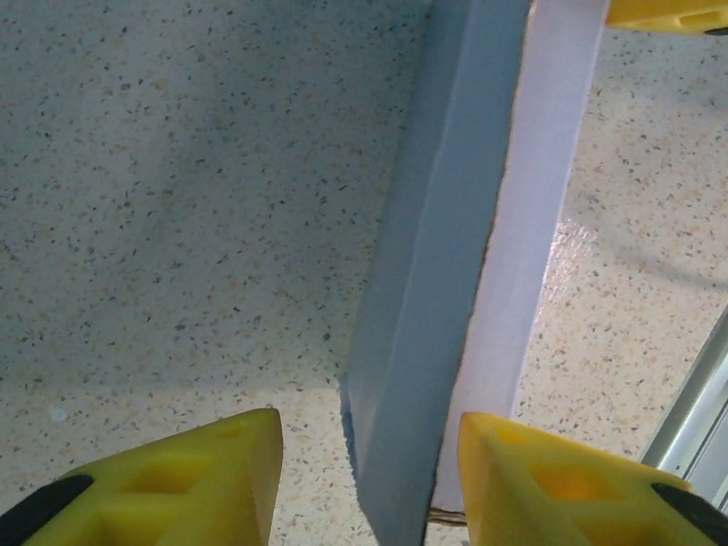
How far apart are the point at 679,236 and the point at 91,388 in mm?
330

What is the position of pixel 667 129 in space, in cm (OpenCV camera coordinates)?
(17.4, -8.2, 25.1)

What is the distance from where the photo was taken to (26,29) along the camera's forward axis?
8.46 inches

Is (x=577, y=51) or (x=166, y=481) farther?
(x=577, y=51)

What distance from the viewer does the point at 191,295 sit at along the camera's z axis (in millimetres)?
224

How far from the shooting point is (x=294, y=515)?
0.231 m

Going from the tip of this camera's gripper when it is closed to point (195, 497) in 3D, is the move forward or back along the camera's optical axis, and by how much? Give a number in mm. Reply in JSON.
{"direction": "back", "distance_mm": 33}

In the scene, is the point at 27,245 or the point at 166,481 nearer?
the point at 166,481

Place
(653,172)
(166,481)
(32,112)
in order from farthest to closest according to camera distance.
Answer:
(653,172), (32,112), (166,481)

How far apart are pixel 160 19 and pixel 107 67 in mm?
36

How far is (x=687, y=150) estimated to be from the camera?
253 mm

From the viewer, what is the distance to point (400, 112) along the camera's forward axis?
235 millimetres

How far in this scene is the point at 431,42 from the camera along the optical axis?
8.19 inches

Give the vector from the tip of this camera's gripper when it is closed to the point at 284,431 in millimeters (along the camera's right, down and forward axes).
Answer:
(-42, 49, 136)

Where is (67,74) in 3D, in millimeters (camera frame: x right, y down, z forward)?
(-147, -98, 217)

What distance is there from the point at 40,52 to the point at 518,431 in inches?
10.57

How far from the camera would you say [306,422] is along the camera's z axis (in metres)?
0.231

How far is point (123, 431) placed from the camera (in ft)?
0.726

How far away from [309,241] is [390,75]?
0.322 ft

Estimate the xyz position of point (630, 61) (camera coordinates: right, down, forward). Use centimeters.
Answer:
(15.1, -11.9, 24.8)

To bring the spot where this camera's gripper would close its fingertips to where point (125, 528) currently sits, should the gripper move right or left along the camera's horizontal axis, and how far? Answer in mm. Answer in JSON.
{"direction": "left", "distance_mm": 34}

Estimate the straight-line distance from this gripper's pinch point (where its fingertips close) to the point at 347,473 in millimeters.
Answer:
159

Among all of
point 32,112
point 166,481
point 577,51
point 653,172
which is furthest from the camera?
point 653,172

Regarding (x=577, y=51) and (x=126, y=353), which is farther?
(x=126, y=353)

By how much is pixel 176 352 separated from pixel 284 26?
17.6cm

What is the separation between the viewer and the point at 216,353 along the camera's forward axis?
226 millimetres

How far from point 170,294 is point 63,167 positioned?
81mm
